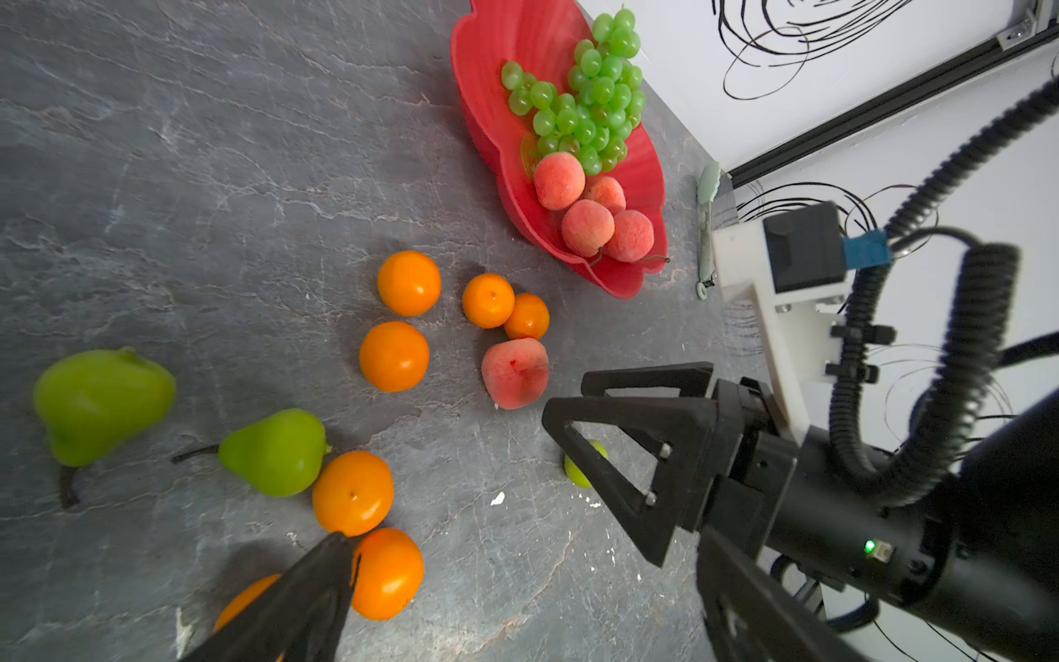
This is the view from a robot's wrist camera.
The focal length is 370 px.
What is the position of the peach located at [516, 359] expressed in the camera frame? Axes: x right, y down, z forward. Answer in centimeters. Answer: (-0.5, 1.4, 22.0)
